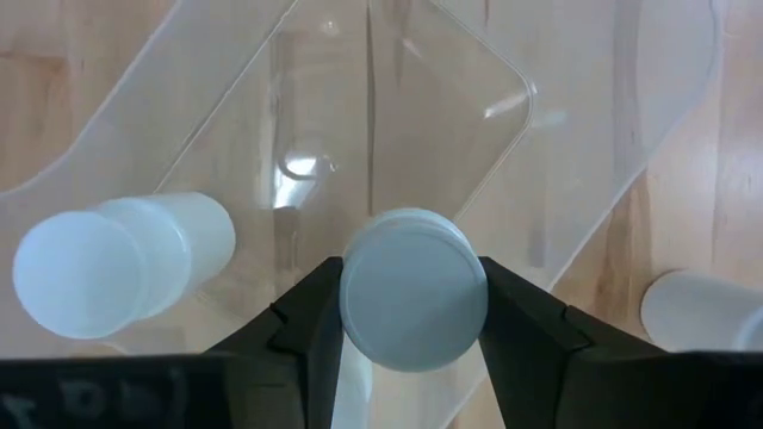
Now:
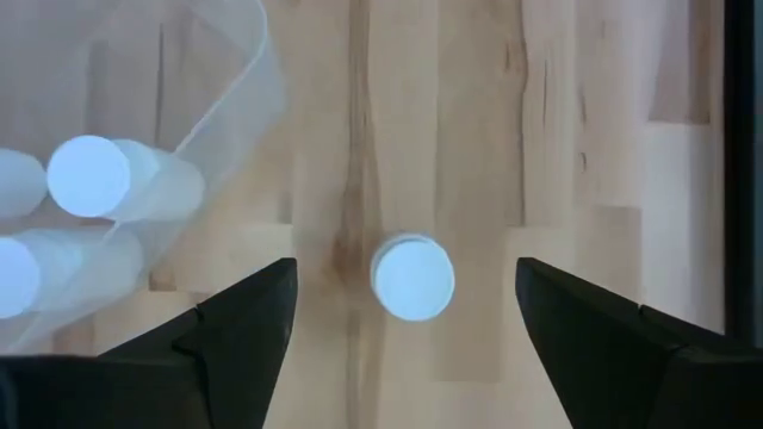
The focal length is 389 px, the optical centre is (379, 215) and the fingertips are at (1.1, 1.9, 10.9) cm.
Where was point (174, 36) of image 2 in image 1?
[387, 12]
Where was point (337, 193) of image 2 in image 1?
[601, 231]
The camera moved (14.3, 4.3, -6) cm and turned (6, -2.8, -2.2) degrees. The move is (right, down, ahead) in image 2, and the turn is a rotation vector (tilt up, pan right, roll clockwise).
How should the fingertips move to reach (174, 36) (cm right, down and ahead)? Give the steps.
Same point in image 1: (387, 12)
Lens distortion: small
Without the rotation = (387, 12) rotated by (-6, 2.8, 2.2) degrees = (412, 62)
Shift in x = 412 - 174 = 238 px
Pixels from centre = 412 - 379 = 33 px
Depth = (focal length · move right - pixels from centre · move ahead) / shift = (389 · 14.3 - 33 · (-6)) / 238 = (5562.7 - (-198)) / 238 = 5760.7 / 238 = 24.2 cm
Right of the camera ≈ -12.9 cm
Down from the camera ≈ -11.3 cm
Offset = (right, down, depth) - fingertips = (-12.9, -11.3, 24.2) - (1.1, 1.9, 10.9) = (-14.0, -13.2, 13.3) cm
Between the fingers? no
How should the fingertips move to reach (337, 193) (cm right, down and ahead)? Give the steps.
Same point in image 1: (601, 231)
Lens distortion: small
Without the rotation = (601, 231) rotated by (-6, 2.8, 2.2) degrees = (628, 283)
Shift in x = 628 - 337 = 291 px
Pixels from centre = 628 - 379 = 249 px
Depth = (focal length · move right - pixels from centre · move ahead) / shift = (389 · 14.3 - 249 · (-6)) / 291 = (5562.7 - (-1494)) / 291 = 7056.7 / 291 = 24.2 cm
Right of the camera = (x - centre x) · depth / focal length = (337 - 379) · 24.2 / 389 = -2.6 cm
Down from the camera = (y - centre y) · depth / focal length = (193 - 215) · 24.2 / 389 = -1.4 cm
Offset = (right, down, depth) - fingertips = (-2.6, -1.4, 24.2) - (1.1, 1.9, 10.9) = (-3.7, -3.3, 13.3) cm
Between the fingers? no
